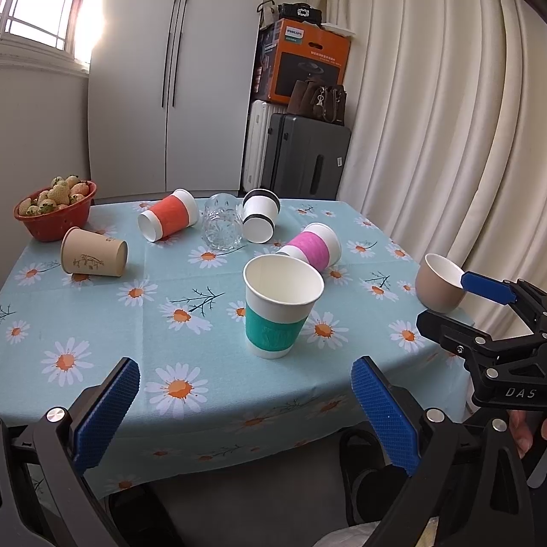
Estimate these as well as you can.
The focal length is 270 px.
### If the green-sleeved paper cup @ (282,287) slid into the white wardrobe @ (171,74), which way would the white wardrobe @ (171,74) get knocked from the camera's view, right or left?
left

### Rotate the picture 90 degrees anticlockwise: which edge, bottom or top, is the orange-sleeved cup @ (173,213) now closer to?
bottom

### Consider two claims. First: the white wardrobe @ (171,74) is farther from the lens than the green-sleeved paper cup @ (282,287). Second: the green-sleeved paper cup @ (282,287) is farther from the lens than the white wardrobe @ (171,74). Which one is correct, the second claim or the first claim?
the first claim

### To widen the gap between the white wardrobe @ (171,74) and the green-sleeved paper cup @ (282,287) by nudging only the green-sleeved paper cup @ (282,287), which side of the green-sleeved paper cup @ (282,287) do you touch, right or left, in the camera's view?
left

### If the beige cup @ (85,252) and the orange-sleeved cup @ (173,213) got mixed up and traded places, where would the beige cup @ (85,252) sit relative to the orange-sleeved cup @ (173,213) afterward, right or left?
right

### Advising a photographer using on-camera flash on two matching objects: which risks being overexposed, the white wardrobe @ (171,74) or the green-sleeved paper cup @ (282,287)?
the green-sleeved paper cup

